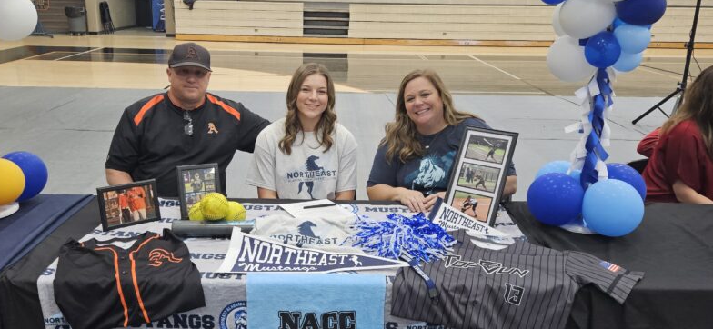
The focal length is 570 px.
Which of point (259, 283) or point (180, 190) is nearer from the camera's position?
point (259, 283)

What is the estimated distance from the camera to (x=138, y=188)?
79.7 inches

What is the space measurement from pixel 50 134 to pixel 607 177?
5.43 metres

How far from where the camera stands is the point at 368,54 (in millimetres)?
14362

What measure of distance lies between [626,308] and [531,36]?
692 inches

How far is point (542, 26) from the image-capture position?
17955 millimetres

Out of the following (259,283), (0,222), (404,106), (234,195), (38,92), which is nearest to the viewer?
(259,283)

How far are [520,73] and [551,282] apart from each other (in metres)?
10.5

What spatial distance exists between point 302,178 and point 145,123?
83cm

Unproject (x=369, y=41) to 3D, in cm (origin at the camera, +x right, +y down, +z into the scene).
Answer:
(40, -384, 1780)

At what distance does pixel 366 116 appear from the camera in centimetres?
702

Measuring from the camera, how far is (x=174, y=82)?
2726 mm

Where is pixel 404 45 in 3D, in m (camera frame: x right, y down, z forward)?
(1.45, -3.63, 17.56)

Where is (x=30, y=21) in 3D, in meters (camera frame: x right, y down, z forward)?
(-1.25, -0.55, 2.12)

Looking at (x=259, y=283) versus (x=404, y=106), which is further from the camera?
(x=404, y=106)

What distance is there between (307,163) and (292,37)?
15.5 metres

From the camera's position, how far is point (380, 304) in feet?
5.41

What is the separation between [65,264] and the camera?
164cm

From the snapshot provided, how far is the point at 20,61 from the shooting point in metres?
10.9

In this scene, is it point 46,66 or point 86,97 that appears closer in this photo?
point 86,97

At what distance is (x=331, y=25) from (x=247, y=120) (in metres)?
15.5

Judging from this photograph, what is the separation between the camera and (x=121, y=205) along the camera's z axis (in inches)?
78.3

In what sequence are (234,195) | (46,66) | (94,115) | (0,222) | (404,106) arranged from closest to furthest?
(0,222) < (404,106) < (234,195) < (94,115) < (46,66)
